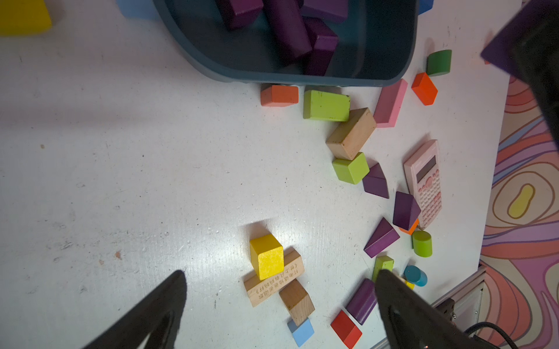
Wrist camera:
Operator: Say whether the arm needs to shift left or right to align with the yellow cube. Answer in JSON.
Robot: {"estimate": "left"}
Operator: Which way in the onboard image, up or down, gets the tool pointing at the wooden bar? Answer in JSON.
Robot: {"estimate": "down"}
Operator: What lateral offset do the fingertips have to make up to be aligned with the wooden bar, in cm? Answer in JSON. Positive means right.
Robot: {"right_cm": -0.6}
Operator: Along the gripper's pointing direction, how far is the fingertip plane from the yellow cube, in cm? Answer in JSON.
Robot: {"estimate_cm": 8.2}
Operator: How far is the pink calculator laterally from where the fingertips are, in cm? Answer in JSON. Positive means right.
Robot: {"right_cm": 25.6}
